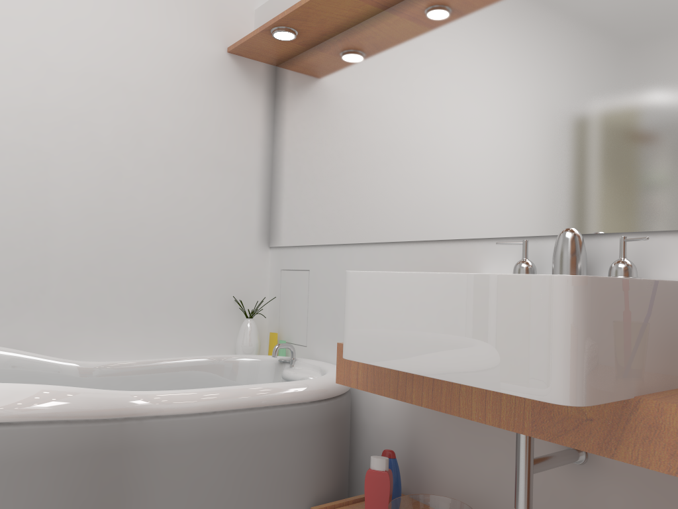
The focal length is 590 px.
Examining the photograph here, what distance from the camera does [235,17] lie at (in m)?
2.74

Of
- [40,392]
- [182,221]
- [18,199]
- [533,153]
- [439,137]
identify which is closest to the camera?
[40,392]

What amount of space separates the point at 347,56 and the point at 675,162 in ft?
4.64

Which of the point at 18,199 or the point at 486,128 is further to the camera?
the point at 18,199

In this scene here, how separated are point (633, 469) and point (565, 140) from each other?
85 cm

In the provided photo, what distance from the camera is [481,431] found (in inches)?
70.0

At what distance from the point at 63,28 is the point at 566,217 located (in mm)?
1988

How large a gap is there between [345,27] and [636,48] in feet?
4.11

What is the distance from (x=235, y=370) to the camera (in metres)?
2.43

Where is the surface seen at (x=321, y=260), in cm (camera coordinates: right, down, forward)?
(-7, 2, 249)

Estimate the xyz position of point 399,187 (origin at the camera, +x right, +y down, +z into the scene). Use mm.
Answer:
(218, -240, 2116)

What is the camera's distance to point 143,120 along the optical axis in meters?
2.47

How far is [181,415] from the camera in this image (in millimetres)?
1644

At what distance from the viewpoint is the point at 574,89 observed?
158 cm

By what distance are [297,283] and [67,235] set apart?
961 mm

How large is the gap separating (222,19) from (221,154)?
62cm

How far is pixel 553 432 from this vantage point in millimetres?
1193

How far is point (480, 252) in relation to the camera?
182 cm

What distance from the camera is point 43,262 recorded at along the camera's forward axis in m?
2.24

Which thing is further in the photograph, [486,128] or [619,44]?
[486,128]

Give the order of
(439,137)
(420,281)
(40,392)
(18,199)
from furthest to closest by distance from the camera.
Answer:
(18,199), (439,137), (40,392), (420,281)

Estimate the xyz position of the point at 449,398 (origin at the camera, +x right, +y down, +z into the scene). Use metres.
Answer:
(0.27, 0.35, 1.42)

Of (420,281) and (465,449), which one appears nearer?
(420,281)
